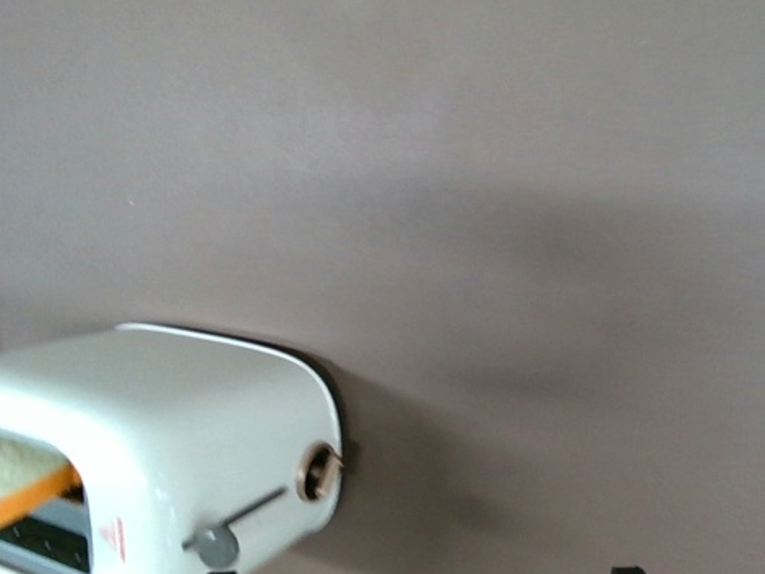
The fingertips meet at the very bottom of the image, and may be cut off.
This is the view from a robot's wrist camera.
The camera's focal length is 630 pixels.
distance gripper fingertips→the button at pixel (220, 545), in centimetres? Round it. 20 centimetres.
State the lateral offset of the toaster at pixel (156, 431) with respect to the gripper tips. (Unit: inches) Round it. 6 inches left.
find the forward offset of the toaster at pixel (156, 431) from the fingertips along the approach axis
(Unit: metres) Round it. 0.16 metres.
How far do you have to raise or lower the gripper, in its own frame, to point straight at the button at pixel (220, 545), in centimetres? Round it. 6 centimetres down.
